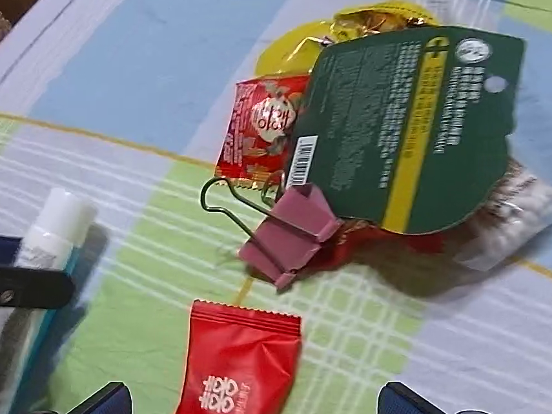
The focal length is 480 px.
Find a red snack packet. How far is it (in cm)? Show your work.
Position in the image: (261, 126)
Endpoints: (229, 118), (291, 134)
Size in the image = sqrt((291 - 229)**2 + (134 - 118)**2) = 64 px
Real size ~ 3.2 cm
Depth = focal length * real size / size in the image = 480 * 3.2 / 64 = 24.0 cm
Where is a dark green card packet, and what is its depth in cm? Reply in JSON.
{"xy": [405, 130], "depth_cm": 17.2}
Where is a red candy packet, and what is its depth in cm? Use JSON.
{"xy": [234, 396], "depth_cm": 17.9}
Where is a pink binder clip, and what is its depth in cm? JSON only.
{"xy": [288, 233], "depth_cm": 19.6}
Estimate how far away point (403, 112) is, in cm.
17.5
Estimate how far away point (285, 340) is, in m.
0.188
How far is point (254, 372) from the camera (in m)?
0.181
